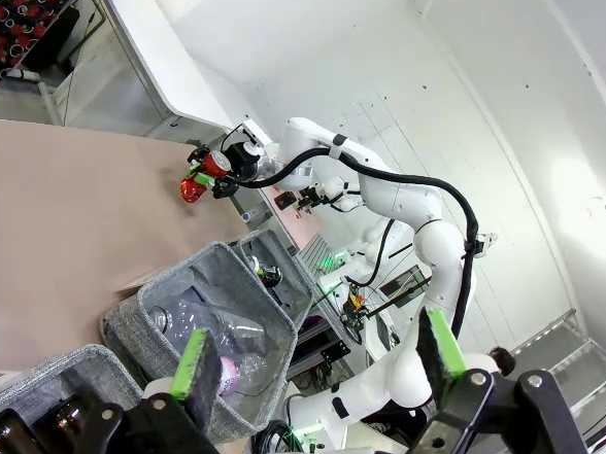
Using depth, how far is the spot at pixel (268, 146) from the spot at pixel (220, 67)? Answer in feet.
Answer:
roughly 6.8 feet
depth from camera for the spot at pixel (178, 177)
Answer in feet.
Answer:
roughly 2.7 feet
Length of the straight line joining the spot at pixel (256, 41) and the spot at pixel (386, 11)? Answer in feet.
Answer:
roughly 5.1 feet
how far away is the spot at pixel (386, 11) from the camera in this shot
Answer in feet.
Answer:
roughly 10.5 feet
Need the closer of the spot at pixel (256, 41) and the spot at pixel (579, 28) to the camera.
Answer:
the spot at pixel (579, 28)
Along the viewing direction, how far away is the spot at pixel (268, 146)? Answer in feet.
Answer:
roughly 2.9 feet
